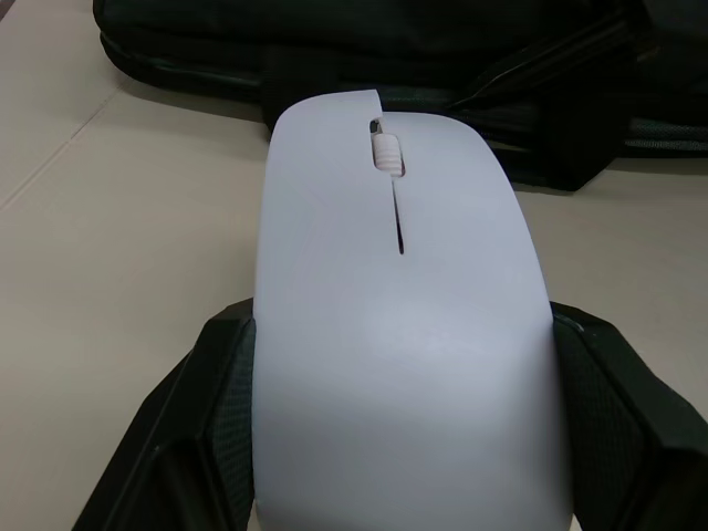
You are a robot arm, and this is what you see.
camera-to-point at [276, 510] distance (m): 0.07
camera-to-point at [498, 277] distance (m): 0.08
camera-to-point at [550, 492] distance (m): 0.07
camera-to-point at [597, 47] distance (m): 0.18
